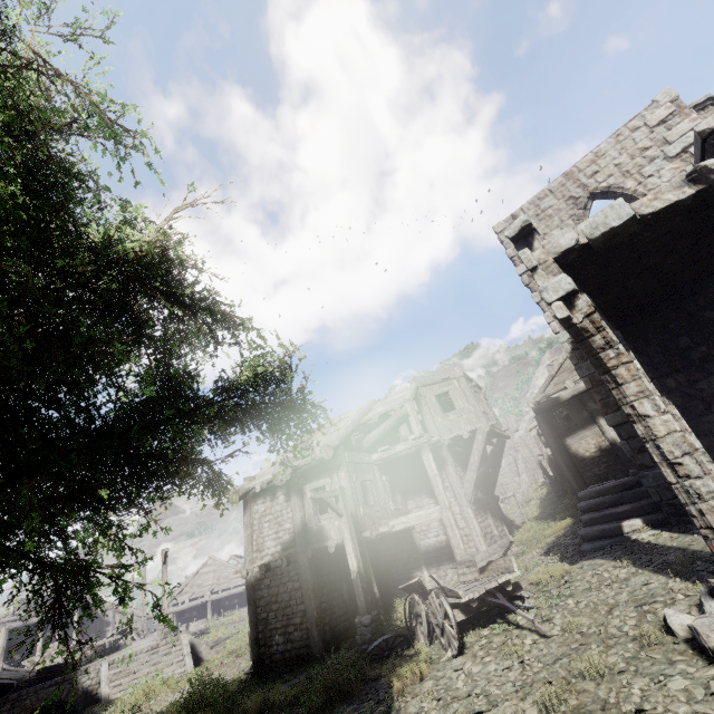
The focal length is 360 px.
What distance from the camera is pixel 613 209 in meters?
6.35

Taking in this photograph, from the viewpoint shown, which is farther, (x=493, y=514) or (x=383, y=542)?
(x=493, y=514)

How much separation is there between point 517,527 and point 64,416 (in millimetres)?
25935

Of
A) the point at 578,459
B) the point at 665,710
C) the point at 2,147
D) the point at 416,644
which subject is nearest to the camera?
the point at 2,147

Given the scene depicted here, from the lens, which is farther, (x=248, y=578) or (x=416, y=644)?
(x=248, y=578)

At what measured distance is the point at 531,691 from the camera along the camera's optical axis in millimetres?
5020

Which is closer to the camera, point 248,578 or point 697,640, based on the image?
point 697,640

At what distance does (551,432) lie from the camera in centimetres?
2105

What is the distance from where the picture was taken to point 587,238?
6.58 meters

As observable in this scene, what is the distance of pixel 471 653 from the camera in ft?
23.0

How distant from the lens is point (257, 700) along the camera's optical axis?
846 centimetres

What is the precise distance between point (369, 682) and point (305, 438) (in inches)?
522

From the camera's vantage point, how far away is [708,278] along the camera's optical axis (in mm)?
9391

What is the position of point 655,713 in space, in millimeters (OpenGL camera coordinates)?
(3172, -3789, -3795)

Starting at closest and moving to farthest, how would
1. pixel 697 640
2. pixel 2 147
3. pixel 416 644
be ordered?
pixel 2 147, pixel 697 640, pixel 416 644

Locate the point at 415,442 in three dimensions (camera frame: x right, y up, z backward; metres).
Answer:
(2.41, -3.51, -14.66)

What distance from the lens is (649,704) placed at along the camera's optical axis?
393cm

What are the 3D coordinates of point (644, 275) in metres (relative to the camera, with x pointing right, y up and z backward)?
(6.69, 1.91, -8.31)

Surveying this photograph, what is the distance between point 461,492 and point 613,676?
1089cm

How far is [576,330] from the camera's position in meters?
6.46

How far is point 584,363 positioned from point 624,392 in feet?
17.6

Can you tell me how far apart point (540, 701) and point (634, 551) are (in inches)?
233

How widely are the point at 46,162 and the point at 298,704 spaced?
1096cm
